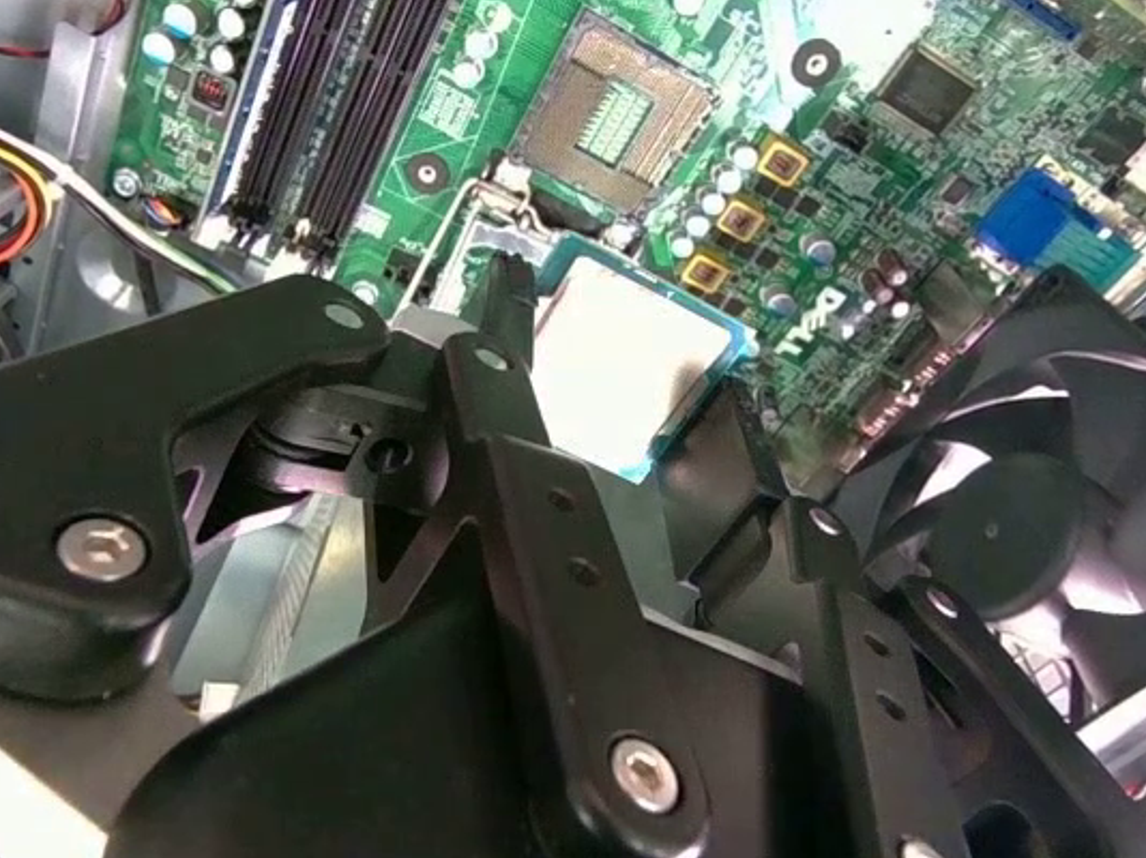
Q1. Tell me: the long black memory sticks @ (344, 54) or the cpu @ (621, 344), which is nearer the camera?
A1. the cpu

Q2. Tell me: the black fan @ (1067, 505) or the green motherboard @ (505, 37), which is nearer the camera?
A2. the black fan

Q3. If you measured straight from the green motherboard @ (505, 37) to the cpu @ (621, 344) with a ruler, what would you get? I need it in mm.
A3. around 111 millimeters

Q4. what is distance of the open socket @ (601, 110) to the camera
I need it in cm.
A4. around 22 centimeters

